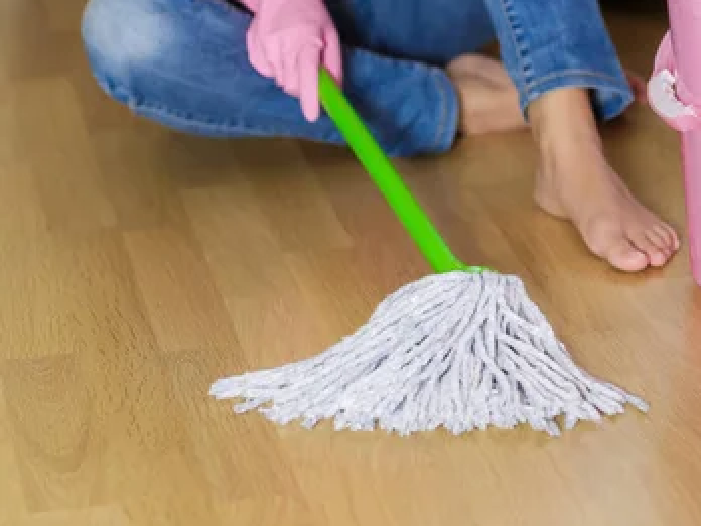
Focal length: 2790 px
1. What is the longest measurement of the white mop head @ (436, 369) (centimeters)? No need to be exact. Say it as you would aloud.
Thirty-two centimetres.
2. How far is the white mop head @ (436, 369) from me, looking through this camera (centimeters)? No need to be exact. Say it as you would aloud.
Two hundred eight centimetres.
